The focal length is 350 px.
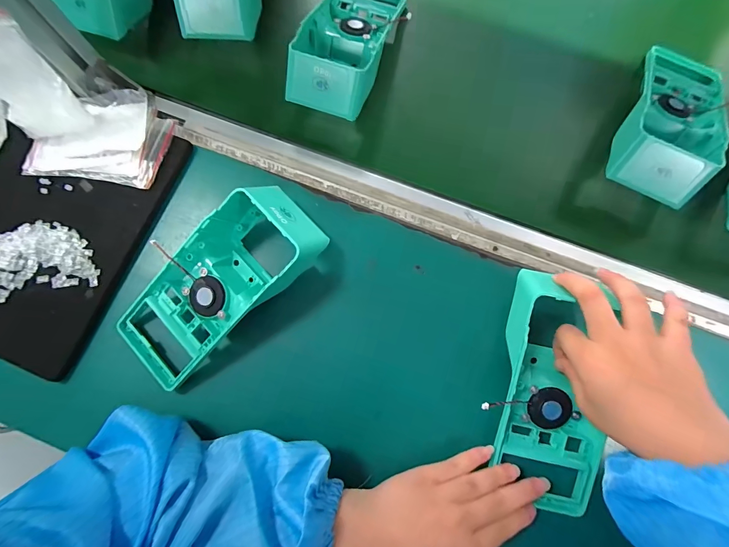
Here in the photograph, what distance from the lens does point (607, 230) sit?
35.9cm

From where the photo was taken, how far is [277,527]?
236mm

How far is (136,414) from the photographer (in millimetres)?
257

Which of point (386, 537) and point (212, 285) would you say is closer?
point (386, 537)

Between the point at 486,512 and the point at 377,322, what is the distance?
168 millimetres

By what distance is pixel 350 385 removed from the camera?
326 millimetres

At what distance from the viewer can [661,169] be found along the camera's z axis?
1.079 feet

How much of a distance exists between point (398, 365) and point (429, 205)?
161 mm

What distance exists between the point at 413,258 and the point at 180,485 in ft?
0.817

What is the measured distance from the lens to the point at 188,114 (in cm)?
37.1

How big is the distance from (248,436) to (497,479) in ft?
0.637

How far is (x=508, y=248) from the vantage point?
1.134ft

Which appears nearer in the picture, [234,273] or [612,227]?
[234,273]

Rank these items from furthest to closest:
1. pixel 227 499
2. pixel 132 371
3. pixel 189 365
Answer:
pixel 132 371
pixel 189 365
pixel 227 499

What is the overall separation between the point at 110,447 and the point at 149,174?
9.30 inches

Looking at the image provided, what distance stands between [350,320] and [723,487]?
0.252 metres

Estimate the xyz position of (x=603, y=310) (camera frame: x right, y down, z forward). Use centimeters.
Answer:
(17.1, 2.6, 25.2)

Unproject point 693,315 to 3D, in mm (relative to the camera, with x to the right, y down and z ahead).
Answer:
(314, 40, 334)

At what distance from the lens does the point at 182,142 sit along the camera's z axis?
1.158 ft

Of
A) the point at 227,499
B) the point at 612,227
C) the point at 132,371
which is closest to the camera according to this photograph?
the point at 227,499

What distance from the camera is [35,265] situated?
32.1 centimetres

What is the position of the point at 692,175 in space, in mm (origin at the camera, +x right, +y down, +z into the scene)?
(301, -90, 323)
